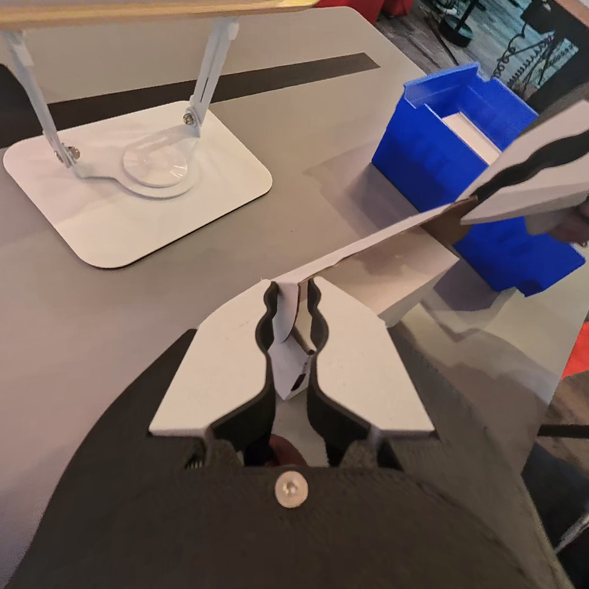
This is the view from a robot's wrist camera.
How far apart, point to point, are the surface at (467, 127) and the surface at (432, 134)? Report lengths in centimetres. Return JSON.
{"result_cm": 15.9}
Can you estimate how far the surface at (551, 270) is from the surface at (18, 438)? Report lengths in centimetres. Return JSON.
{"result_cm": 51.6}
Given the surface at (349, 386) and the surface at (551, 270), return the one farther from the camera. Return JSON.
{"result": "surface at (551, 270)"}
Based on this photo, what's the distance between the surface at (349, 386) and the surface at (261, 269)? Report lengths in centimetres. Return JSON.
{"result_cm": 22.8}
What depth would a depth sensor at the camera report for the surface at (10, 370)? Report lengths in centimetres. Return JSON.
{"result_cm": 19.3}
